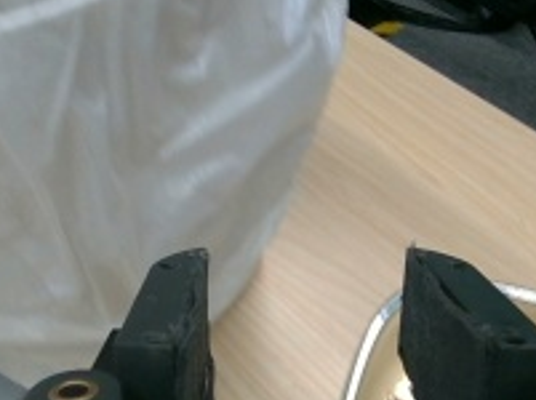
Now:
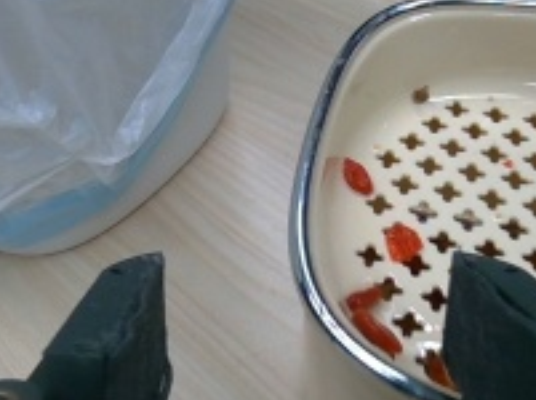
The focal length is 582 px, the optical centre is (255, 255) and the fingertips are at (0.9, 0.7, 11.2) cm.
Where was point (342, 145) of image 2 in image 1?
[363, 394]
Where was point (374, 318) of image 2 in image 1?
out of view
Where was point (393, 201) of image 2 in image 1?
out of view
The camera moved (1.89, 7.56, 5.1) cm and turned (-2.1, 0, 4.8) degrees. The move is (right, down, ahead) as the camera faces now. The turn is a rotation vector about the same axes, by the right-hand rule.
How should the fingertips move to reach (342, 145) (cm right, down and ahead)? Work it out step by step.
In image 1: (363, 394)
Lens distortion: small
With the camera's turn undone = (363, 394) rotated by (2.1, 0, -4.8) degrees = (372, 362)
Parallax in y = 362 - 145 = 217 px
Pixels from centre = 362 - 255 = 107 px
Depth = (focal length · move down - pixels from centre · move ahead) / parallax = (582 · 7.56 - 107 · 5.1) / 217 = (4399.92 - 545.7) / 217 = 3854.22 / 217 = 17.8 cm
Right of the camera = (x - centre x) · depth / focal length = (342 - 255) · 17.8 / 582 = 2.7 cm
Down from the camera = (y - centre y) · depth / focal length = (145 - 255) · 17.8 / 582 = -3.4 cm
From the fingertips = (right, down, depth) - fingertips = (2.7, -3.4, 17.8) - (0.9, 0.7, 11.2) = (1.8, -4.1, 6.6) cm
Between the fingers? no
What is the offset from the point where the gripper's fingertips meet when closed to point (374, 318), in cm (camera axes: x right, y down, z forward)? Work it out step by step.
In image 1: out of view, so can't triangulate
Depth ≈ 13.9 cm
Right of the camera = (x - centre x) · depth / focal length = (374 - 255) · 13.9 / 582 = 2.8 cm
Down from the camera = (y - centre y) · depth / focal length = (318 - 255) · 13.9 / 582 = 1.5 cm
From the fingertips = (right, down, depth) - fingertips = (2.8, 1.5, 13.9) - (0.9, 0.7, 11.2) = (1.9, 0.8, 2.7) cm
Between the fingers? no
